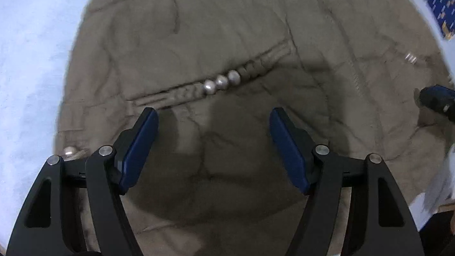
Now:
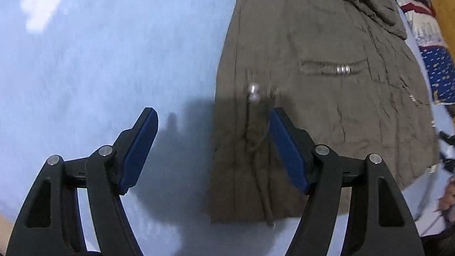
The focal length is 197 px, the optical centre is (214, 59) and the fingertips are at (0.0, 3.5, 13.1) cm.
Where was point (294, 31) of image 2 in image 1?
[124, 52]
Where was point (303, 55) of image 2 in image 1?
[130, 88]
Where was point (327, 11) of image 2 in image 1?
out of view
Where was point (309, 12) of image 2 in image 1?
[159, 6]
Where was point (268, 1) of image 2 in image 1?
[99, 20]
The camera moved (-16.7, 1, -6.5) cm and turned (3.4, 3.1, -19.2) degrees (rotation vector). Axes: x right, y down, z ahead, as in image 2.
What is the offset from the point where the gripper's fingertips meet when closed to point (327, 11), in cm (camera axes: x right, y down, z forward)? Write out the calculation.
In image 1: out of view, so can't triangulate
Depth ~ 24.6 cm
Right of the camera ~ 16.4 cm
Down from the camera ~ -6.8 cm
From the fingertips = (right, down, depth) - fingertips = (16.4, -6.8, 24.6) - (0.0, 3.5, 13.1) = (16.4, -10.3, 11.5) cm
If I closed now, would that point be between the fingertips? no
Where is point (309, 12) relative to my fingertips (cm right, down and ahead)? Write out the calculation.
In image 1: (159, 6)
Lens distortion: too large to triangulate
Depth ~ 23.1 cm
Right of the camera ~ 12.4 cm
Down from the camera ~ -6.1 cm
From the fingertips = (right, down, depth) - fingertips = (12.4, -6.1, 23.1) - (0.0, 3.5, 13.1) = (12.4, -9.6, 10.0) cm
If I closed now, would that point be between the fingertips? no
